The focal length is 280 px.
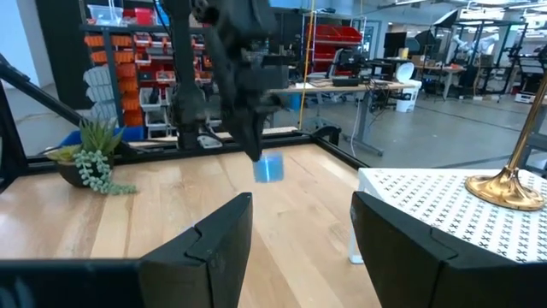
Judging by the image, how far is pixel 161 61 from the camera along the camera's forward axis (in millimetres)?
2222

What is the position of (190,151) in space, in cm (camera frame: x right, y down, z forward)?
(-22.1, -0.9, 71.9)

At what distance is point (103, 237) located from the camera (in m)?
0.416

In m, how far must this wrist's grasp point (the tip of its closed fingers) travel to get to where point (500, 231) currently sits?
0.231

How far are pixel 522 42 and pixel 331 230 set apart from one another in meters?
6.265

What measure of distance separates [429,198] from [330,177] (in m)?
0.355

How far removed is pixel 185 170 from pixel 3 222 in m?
0.317

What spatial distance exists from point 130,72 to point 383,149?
2734 millimetres

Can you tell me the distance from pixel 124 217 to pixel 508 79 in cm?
657.1

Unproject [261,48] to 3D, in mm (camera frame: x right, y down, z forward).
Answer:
(-18, -140, 361)

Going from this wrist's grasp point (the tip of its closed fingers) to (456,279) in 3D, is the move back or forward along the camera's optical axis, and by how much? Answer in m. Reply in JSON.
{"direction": "back", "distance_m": 0.057}

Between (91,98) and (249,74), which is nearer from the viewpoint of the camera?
(249,74)

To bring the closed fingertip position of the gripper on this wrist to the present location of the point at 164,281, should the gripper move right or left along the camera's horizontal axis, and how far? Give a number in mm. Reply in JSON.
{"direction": "left", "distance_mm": 27}

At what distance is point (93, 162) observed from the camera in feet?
1.714

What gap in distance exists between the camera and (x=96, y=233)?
422 millimetres

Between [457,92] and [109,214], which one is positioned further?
[457,92]

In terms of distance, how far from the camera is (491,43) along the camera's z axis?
488.5cm

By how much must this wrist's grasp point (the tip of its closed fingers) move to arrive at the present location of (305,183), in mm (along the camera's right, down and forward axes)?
(57, 44, 501)

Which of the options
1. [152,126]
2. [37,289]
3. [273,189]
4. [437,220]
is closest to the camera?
[37,289]

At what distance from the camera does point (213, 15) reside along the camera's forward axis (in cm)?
38.8

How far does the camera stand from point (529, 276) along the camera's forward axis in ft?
0.128

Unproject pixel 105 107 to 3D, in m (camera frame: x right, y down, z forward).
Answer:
(-1.429, -0.403, 2.306)

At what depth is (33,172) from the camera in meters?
0.590

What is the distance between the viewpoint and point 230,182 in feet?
1.980

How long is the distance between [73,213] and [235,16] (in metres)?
0.426

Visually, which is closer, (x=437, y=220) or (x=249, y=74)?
(x=437, y=220)

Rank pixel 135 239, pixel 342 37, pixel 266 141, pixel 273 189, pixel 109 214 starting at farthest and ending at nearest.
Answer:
pixel 342 37, pixel 266 141, pixel 273 189, pixel 109 214, pixel 135 239
